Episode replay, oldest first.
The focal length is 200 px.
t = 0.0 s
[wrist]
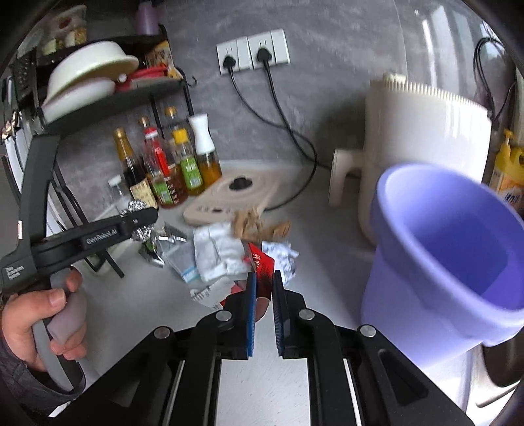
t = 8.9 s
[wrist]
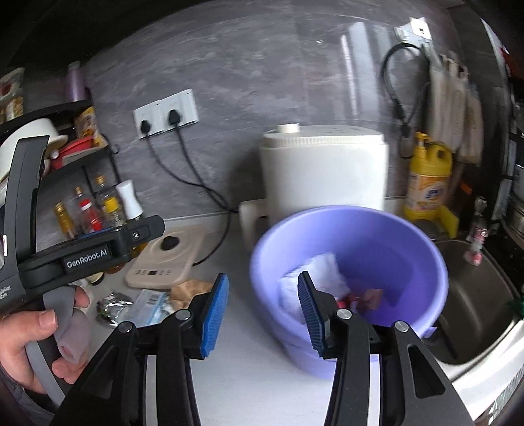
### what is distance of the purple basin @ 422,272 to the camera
About 16.3 centimeters.

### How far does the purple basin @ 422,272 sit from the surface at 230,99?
About 47.9 centimeters.

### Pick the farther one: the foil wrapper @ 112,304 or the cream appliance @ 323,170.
The foil wrapper.

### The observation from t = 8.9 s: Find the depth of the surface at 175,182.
About 50.8 centimeters.

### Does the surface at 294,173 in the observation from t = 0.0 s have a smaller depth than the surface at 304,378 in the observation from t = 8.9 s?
No.

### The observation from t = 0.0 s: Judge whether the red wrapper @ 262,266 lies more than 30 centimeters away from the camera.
No.

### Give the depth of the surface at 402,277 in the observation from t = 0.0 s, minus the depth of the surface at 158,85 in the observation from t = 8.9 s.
-27.6 centimeters.

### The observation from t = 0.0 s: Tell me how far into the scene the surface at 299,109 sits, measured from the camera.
About 40.3 centimeters.

